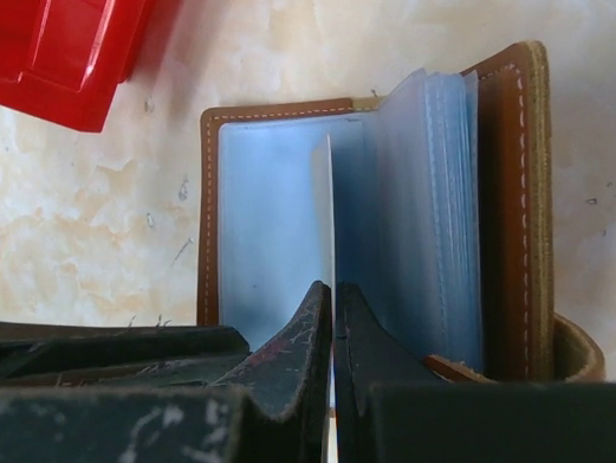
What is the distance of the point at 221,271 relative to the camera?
0.180 metres

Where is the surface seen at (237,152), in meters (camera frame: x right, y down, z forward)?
(-0.023, -0.026, 0.173)

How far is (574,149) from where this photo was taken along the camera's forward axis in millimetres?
122

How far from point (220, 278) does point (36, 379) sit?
6.2 cm

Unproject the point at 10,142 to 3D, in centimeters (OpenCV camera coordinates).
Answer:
(-15.6, -4.7, 28.1)

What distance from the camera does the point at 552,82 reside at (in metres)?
0.123

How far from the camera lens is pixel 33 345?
0.141 metres

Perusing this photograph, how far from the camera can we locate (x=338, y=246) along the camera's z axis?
0.152 meters

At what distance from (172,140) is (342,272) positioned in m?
0.098

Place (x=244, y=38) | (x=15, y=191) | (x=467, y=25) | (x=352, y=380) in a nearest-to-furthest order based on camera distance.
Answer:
(x=352, y=380), (x=467, y=25), (x=244, y=38), (x=15, y=191)

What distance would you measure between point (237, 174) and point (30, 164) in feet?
0.502

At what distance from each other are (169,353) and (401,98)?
97 mm

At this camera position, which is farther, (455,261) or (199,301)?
(199,301)

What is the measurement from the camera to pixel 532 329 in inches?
3.97

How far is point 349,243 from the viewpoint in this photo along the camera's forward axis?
151 mm

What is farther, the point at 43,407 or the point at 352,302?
the point at 352,302

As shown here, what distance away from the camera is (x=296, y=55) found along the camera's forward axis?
0.168 meters

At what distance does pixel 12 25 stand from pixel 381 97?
0.148 metres

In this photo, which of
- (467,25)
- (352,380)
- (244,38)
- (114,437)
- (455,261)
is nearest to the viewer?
(114,437)

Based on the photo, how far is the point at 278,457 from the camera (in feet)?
0.157

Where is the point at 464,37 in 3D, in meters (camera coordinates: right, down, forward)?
(0.043, -0.053, 0.135)

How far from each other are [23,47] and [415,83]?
0.147 metres

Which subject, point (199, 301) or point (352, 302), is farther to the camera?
point (199, 301)
